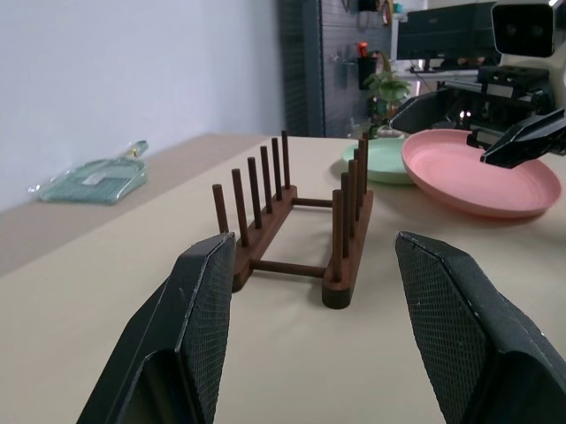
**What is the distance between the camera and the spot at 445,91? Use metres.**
0.281 metres

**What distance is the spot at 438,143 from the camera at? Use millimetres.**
524 millimetres

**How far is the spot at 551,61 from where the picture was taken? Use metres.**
0.251 metres

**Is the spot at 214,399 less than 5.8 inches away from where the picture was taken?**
yep

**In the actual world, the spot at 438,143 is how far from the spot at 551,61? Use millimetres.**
276 millimetres

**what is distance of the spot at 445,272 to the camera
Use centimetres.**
7.4 centimetres

